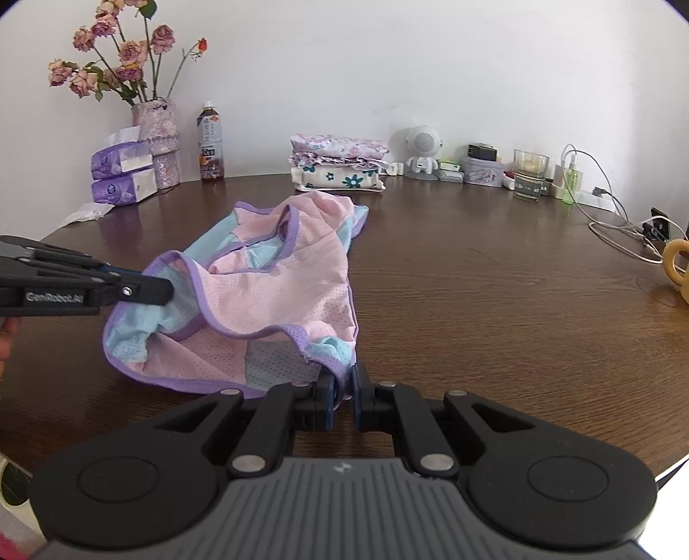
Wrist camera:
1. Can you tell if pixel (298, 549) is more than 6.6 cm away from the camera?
no
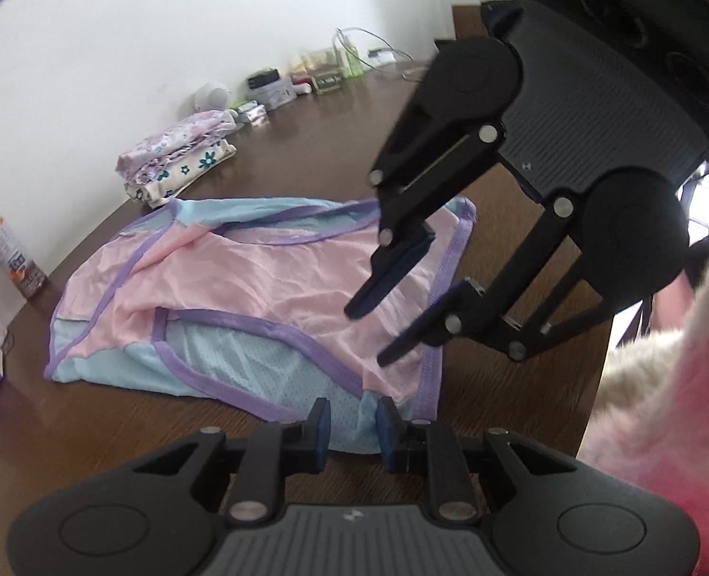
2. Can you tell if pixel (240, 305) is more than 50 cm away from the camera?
no
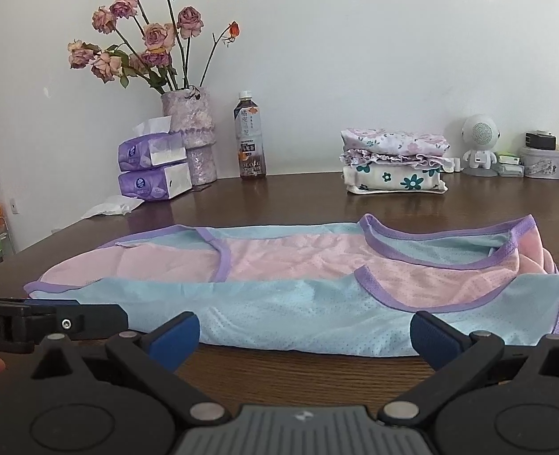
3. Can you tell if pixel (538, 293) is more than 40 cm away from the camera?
no
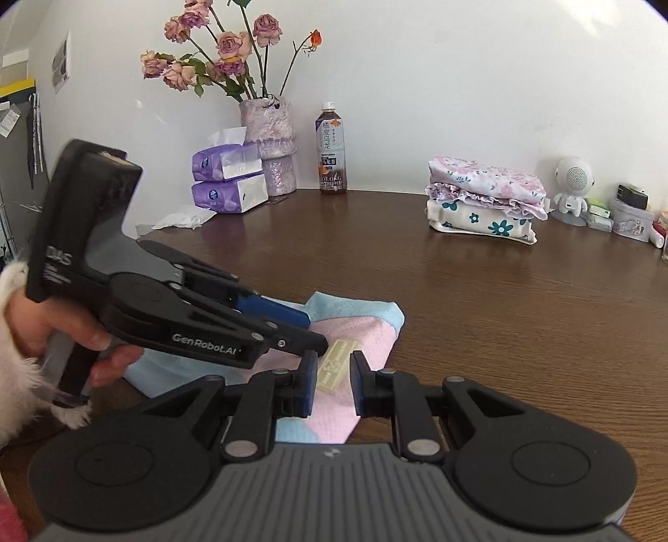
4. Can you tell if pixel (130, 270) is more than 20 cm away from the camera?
no
